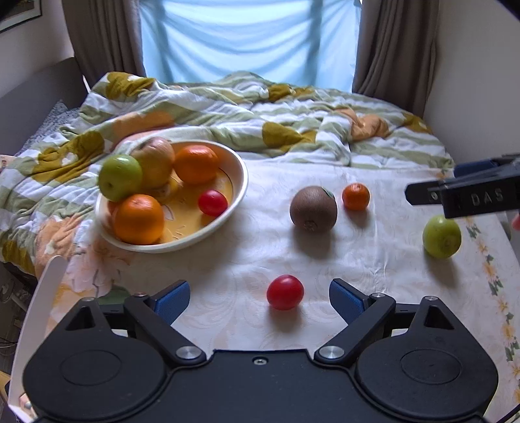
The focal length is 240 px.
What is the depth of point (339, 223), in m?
0.27
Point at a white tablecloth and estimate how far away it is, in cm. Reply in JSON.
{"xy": [247, 260], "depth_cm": 24.1}
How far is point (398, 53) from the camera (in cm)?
89.8
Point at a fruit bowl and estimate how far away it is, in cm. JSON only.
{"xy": [242, 182], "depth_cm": 27.1}
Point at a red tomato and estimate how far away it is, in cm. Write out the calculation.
Location: (285, 292)
Opposite edges: (266, 292), (304, 292)
Size in pixels = 304 - 266 = 38 px
Actual size ≈ 3.3 cm
Depth = focal length · actual size / size in pixels = 240 · 3.3 / 38 = 20.8 cm
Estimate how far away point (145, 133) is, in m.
0.71
